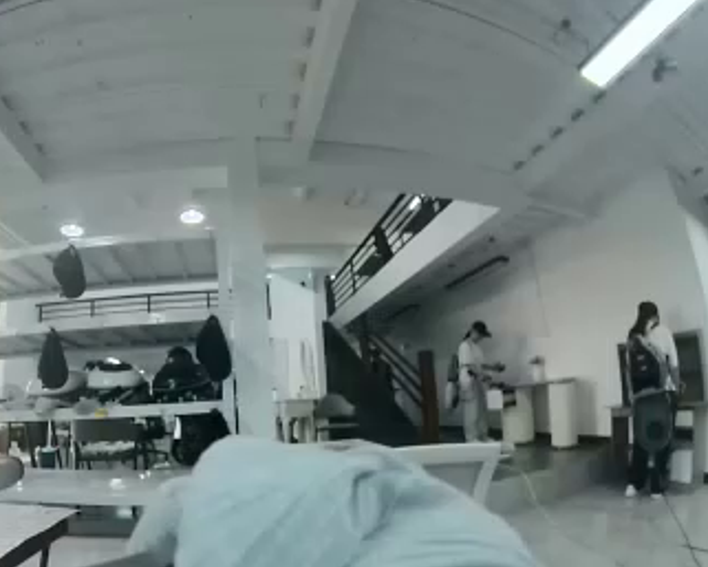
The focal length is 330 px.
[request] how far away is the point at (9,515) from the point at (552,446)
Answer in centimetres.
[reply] About 471.4 centimetres, straight-line.
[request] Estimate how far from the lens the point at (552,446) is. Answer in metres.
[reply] Around 3.502 metres.
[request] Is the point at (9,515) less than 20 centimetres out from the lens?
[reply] No.
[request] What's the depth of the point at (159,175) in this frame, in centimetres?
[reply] Roughly 213.8 centimetres.
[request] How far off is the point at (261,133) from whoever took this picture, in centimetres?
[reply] 240.1 centimetres or so.
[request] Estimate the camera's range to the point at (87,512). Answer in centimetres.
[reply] Roughly 139.5 centimetres.
